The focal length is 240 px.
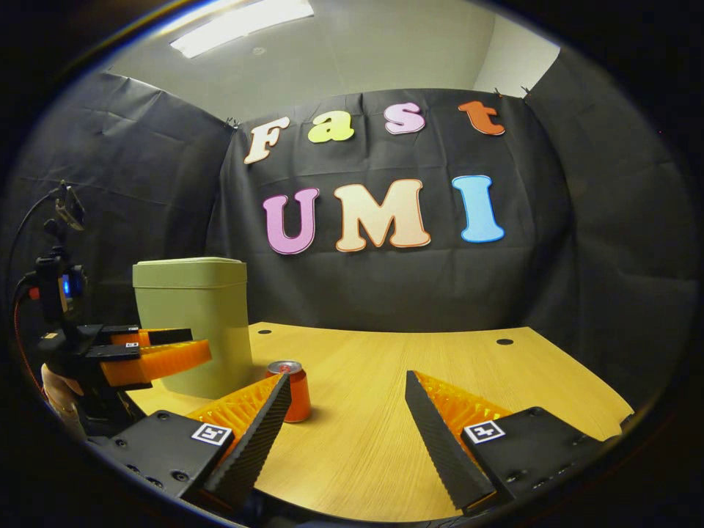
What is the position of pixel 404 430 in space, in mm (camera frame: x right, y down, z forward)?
(78, 262, 253)

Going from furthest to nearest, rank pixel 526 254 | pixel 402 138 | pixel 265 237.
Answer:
pixel 265 237 > pixel 402 138 > pixel 526 254

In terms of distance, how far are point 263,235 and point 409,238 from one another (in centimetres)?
63.6

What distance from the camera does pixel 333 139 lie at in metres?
0.932

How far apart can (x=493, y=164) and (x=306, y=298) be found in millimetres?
953

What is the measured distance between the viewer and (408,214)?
32.30 inches

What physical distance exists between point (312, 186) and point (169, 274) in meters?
0.768

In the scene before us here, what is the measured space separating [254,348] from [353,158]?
87.5 cm

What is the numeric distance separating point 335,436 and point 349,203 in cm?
83.7

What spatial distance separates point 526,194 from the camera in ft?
2.200

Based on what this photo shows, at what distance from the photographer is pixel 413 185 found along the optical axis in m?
0.814

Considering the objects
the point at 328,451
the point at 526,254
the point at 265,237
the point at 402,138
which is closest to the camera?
the point at 328,451

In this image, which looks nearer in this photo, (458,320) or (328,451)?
(328,451)

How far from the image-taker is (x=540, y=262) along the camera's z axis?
0.652 m

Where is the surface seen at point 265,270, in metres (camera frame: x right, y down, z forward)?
(-0.388, 0.028, 1.029)

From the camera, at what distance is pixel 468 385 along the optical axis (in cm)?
36.5

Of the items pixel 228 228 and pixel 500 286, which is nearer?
pixel 500 286

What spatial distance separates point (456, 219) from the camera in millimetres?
763

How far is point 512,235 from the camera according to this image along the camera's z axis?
693mm

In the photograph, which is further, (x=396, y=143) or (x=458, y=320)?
(x=396, y=143)

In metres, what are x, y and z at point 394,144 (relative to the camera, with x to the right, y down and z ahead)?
(0.174, -0.549, 0.843)

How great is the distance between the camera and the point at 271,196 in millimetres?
1024

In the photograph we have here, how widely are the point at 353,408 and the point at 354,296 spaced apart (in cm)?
56.8
